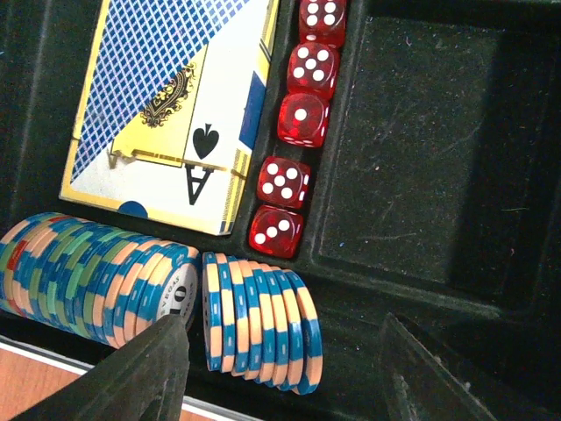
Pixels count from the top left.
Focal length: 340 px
true width of the dice at (275, 232) (millimetres) = 18
the dice at (275, 232) distance from viewpoint (millimetres) = 119
